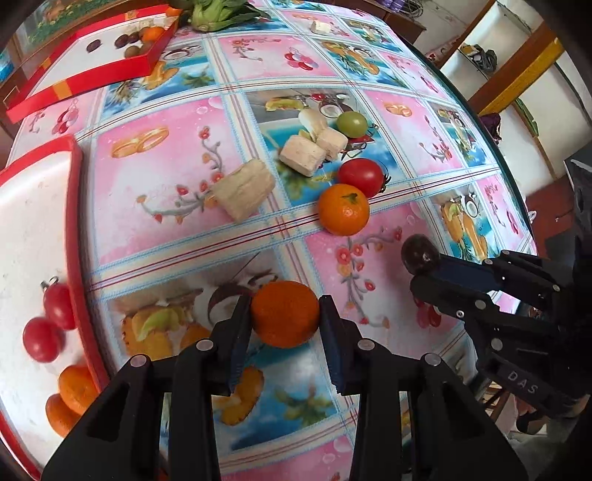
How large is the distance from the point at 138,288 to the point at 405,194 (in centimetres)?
22.8

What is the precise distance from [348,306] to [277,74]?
235 mm

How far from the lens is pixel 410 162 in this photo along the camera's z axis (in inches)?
7.93

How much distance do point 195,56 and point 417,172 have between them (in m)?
0.29

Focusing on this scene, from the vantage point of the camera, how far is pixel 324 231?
6.23 inches

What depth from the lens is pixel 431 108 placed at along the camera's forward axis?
10.13 inches

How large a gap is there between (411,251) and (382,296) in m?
0.05

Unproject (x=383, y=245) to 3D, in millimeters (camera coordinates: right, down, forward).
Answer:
(77, 2, 166)

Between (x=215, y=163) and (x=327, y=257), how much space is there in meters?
0.11

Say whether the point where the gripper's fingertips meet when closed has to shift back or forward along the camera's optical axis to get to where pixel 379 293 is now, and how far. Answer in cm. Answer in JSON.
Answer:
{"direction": "forward", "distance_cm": 2.4}

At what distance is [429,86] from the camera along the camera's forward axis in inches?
11.44

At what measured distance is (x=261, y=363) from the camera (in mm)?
126

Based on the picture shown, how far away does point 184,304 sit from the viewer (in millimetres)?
127

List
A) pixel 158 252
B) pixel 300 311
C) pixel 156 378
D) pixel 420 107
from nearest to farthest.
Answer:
pixel 156 378, pixel 300 311, pixel 158 252, pixel 420 107

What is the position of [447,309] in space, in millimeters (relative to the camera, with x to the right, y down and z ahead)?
(94, 39, 103)

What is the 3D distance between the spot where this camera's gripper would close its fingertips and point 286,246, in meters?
0.04

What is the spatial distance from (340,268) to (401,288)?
2.21 inches

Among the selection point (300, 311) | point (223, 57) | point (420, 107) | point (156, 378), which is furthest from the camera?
point (420, 107)

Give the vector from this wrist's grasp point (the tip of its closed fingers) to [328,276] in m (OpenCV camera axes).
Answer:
(0.030, -0.012, 0.019)

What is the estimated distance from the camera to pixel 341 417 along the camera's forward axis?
0.400 feet

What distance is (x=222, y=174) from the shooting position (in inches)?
6.09

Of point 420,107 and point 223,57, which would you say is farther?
point 420,107

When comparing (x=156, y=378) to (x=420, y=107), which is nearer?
(x=156, y=378)

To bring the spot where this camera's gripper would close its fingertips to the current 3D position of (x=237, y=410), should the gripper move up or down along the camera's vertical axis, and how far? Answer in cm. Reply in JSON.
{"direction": "down", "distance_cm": 7.2}

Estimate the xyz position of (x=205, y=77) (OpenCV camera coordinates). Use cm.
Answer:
(-8.1, -16.9, 17.9)

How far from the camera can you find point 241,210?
129mm

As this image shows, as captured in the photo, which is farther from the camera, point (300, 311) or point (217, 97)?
point (217, 97)
